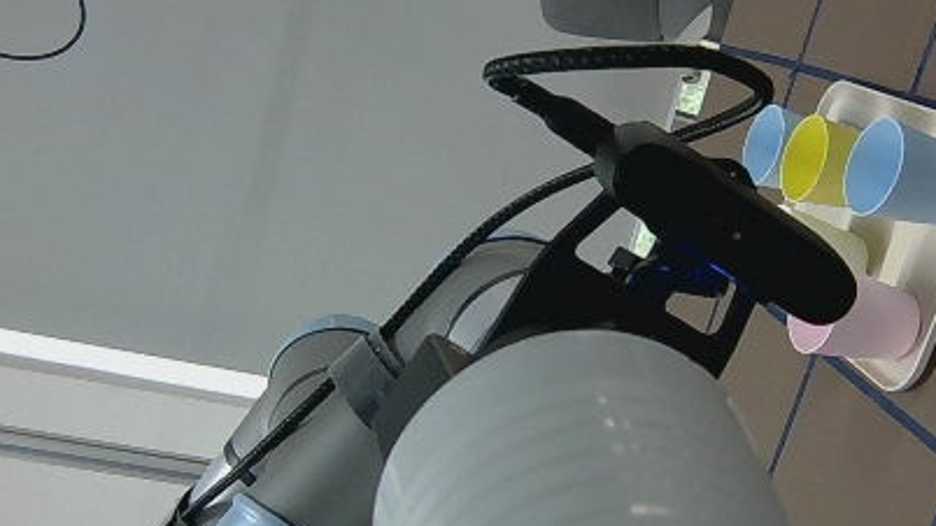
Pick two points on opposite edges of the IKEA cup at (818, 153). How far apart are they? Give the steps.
Real size ≈ 7.2 cm
Edge pixels: (808, 202), (825, 120)
Apparent size = √((825 - 808)² + (202 - 120)²) = 84 px
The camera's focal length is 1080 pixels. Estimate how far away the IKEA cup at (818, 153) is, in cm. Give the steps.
Depth = focal length · real size / apparent size = 1080 · 7.2 / 84 = 92.6 cm
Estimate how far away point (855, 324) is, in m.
0.838
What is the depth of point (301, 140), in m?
2.294
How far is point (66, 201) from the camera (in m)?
2.268
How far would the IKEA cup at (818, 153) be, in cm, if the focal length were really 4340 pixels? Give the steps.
Depth = focal length · real size / apparent size = 4340 · 7.2 / 84 = 372.0 cm
